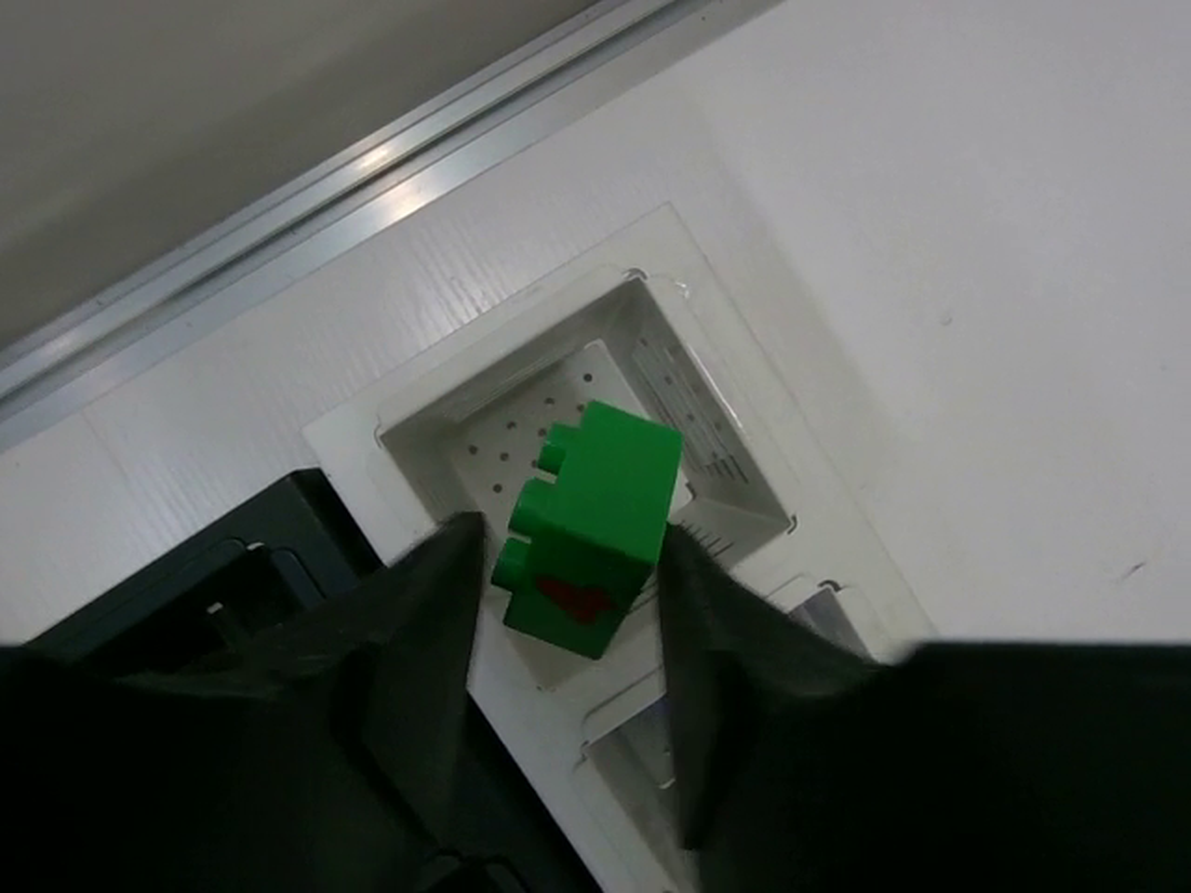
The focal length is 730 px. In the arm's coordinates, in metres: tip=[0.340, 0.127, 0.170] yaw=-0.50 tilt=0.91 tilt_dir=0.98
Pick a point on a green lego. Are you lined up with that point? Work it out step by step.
Green lego: pixel (592, 525)
Going straight down, the gripper lands at: (565, 534)
Gap right in the picture: about 0.003 m
Gap up in the picture: about 0.003 m
Picture right, in the arm's axes = (cos(yaw), sin(yaw)) = (cos(-0.50), sin(-0.50)) = (0.878, -0.479)
Picture up, in the arm's axes = (-sin(yaw), cos(yaw)) = (0.479, 0.878)
Move = gap right * picture right + gap up * picture up = 0.003 * (0.878, -0.479) + 0.003 * (0.479, 0.878) = (0.004, 0.001) m
Goal = tip + move = (0.340, 0.127) + (0.004, 0.001) = (0.344, 0.128) m
Length of the move = sqrt(0.004^2 + 0.001^2) = 0.004 m
Lined up (within 0.02 m)? 0.004 < 0.02, so yes
